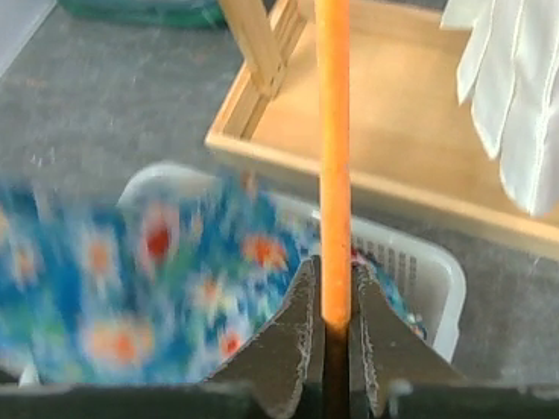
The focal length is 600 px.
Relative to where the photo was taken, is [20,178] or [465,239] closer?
[465,239]

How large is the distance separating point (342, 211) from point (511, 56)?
0.265 m

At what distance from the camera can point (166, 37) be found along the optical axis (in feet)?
2.699

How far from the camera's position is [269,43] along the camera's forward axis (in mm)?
679

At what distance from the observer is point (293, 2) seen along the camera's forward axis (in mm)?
736

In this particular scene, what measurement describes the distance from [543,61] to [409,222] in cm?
34.5

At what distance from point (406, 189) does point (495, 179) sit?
0.111m

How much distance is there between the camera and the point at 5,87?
2.822ft

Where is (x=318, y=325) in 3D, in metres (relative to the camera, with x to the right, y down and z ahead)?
(0.007, 0.019, 0.100)

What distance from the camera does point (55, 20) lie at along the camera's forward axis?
0.888 m

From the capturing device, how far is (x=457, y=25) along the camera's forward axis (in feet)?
1.553

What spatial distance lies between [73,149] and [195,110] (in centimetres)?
16.5

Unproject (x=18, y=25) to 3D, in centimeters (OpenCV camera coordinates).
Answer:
(-38.1, -27.2, 90.6)

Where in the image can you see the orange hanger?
(331, 53)

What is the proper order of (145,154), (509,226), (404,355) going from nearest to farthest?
(404,355), (509,226), (145,154)

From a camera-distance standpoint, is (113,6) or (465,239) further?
(113,6)

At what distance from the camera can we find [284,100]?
730mm

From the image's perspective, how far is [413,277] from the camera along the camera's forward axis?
1.780 ft
